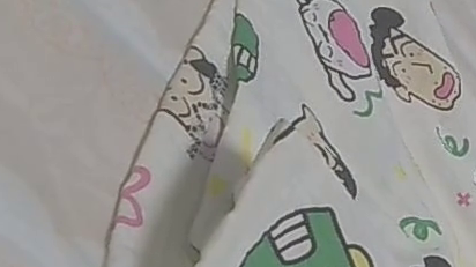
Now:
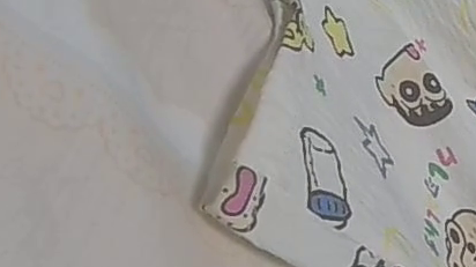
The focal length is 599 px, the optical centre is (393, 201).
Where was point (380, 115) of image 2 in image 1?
out of view
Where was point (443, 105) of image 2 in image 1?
out of view
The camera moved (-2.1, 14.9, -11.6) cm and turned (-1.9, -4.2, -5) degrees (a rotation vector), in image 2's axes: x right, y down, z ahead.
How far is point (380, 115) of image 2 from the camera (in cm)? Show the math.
In image 1: out of view, so can't triangulate
Estimated depth ~ 26.0 cm
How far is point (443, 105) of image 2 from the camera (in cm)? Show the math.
In image 1: out of view, so can't triangulate
Estimated depth ~ 28.5 cm
